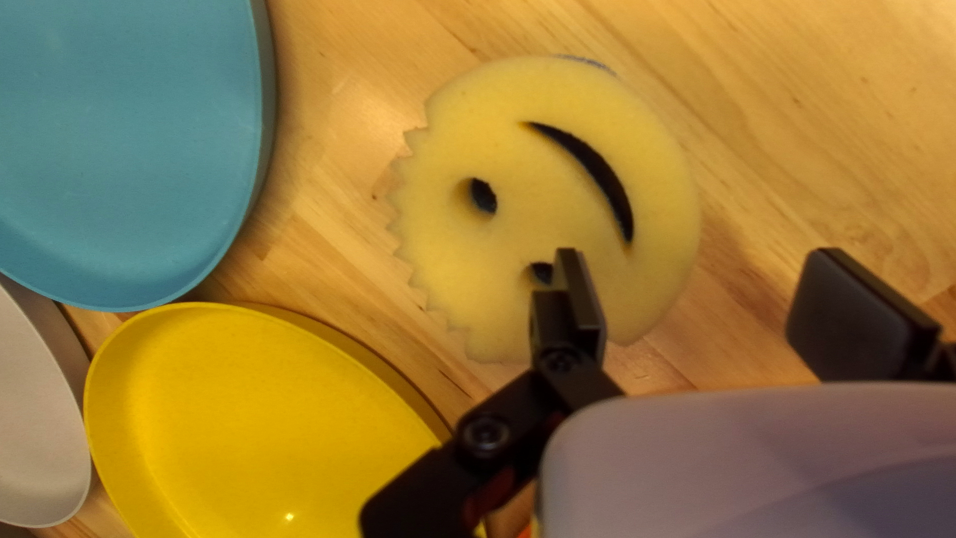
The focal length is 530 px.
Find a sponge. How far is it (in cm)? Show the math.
Location: (545, 207)
Opposite edges: (395, 234), (693, 178)
Span in pixels = √((693 - 395)² + (234 - 178)²) = 303 px
Physical span ≈ 10.1 cm
Depth = focal length · physical span / span in pixels = 530 · 10.1 / 303 = 17.7 cm
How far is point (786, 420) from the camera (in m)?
0.074
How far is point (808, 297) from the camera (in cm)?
14.6
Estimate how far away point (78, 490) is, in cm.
37.1
